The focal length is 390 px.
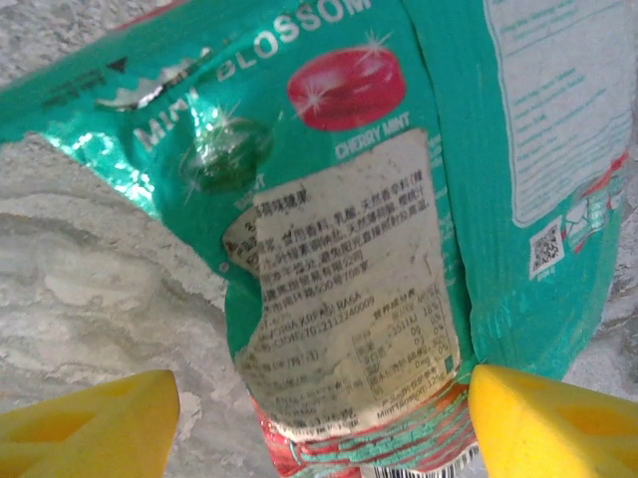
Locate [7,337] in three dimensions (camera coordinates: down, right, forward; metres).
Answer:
(0.023, -0.073, 0.090)

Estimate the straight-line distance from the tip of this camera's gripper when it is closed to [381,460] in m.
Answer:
0.023

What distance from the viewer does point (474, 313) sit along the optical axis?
8.3 cm

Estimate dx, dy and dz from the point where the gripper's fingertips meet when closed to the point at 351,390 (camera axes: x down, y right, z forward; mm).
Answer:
(-5, 5, -17)

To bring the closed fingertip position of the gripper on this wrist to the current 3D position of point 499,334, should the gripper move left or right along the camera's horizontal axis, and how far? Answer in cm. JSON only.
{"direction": "right", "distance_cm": 4.0}

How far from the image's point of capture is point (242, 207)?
5.7 cm

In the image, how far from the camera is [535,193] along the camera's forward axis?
0.080m

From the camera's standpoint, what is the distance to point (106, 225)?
90 millimetres

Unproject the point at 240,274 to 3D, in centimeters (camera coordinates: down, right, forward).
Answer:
(0.6, -1.3, 6.2)

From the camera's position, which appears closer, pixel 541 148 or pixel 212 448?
pixel 541 148

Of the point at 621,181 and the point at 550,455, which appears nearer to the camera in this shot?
the point at 550,455

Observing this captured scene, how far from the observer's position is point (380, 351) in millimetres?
75

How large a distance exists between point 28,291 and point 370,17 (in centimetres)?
9.2

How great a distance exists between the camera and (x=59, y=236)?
0.087 metres

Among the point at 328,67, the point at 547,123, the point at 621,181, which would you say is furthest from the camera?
the point at 621,181

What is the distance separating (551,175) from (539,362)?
5.0cm

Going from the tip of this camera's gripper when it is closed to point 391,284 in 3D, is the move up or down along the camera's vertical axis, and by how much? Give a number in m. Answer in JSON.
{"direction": "up", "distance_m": 0.027}

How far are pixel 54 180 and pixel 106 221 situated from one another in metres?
0.013

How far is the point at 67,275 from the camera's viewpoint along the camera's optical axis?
0.296 feet

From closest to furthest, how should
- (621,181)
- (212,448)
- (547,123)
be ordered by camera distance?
(547,123), (621,181), (212,448)

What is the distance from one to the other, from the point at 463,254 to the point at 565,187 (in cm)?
3.2

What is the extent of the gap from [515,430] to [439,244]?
0.039 m

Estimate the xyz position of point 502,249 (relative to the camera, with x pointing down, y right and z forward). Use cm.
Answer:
(0.2, 3.8, 8.0)

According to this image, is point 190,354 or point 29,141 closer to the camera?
point 29,141

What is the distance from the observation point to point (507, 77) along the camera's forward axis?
0.217 feet

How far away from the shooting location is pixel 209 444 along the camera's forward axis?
0.118m
